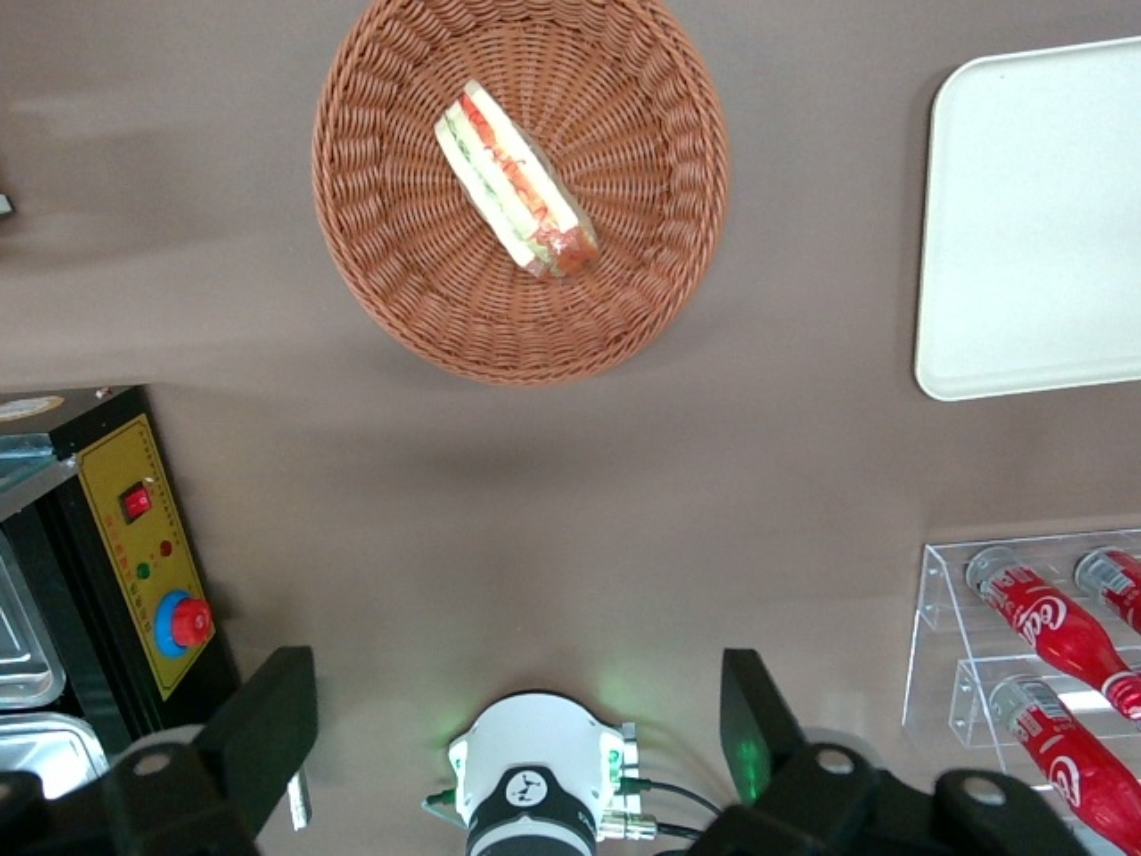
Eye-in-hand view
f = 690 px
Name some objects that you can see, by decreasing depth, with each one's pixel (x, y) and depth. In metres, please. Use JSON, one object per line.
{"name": "clear acrylic rack", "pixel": [961, 648], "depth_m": 0.709}
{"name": "white tray", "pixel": [1031, 268], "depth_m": 0.564}
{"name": "red soda bottle", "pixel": [1067, 637], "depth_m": 0.559}
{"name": "black and yellow machine", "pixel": [111, 625], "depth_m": 0.542}
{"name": "red soda bottle", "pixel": [1102, 792], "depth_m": 0.529}
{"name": "brown wicker basket", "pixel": [617, 95], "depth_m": 0.501}
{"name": "wrapped sandwich", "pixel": [507, 177], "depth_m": 0.445}

